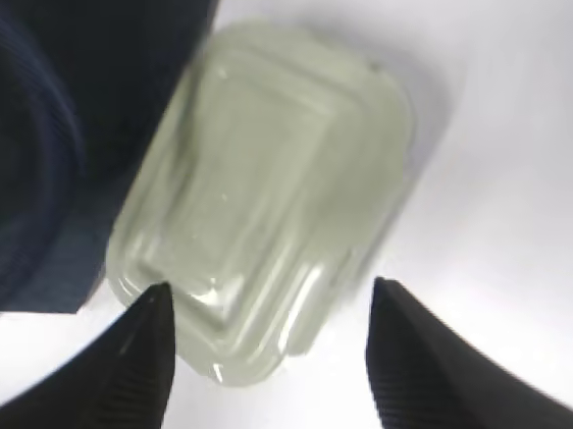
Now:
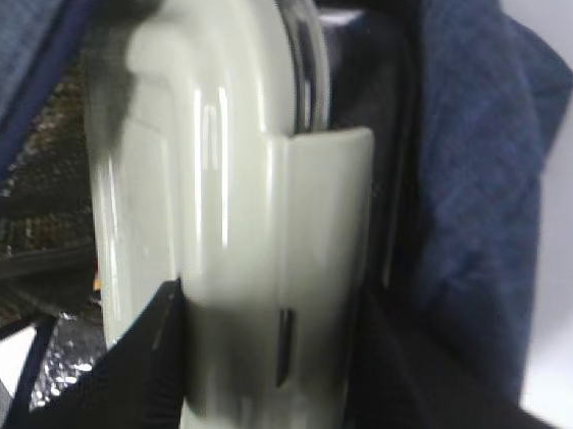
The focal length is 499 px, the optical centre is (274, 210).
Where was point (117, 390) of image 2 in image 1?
on the gripper
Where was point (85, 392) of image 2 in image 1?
on the gripper
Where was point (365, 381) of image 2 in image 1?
on the gripper
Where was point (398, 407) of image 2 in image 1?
on the gripper
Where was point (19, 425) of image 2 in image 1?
on the gripper
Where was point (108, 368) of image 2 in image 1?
on the gripper
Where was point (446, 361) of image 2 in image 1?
on the gripper
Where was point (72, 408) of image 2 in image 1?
on the gripper
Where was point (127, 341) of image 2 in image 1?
on the gripper
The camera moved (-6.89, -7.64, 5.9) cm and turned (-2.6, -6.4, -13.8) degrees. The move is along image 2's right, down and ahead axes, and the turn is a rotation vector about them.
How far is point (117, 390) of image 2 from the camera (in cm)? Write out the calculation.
In image 1: it moves with the camera, so can't triangulate
Estimated depth: about 7.4 cm
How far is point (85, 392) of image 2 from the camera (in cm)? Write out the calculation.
In image 1: it moves with the camera, so can't triangulate
Estimated depth: about 7.4 cm
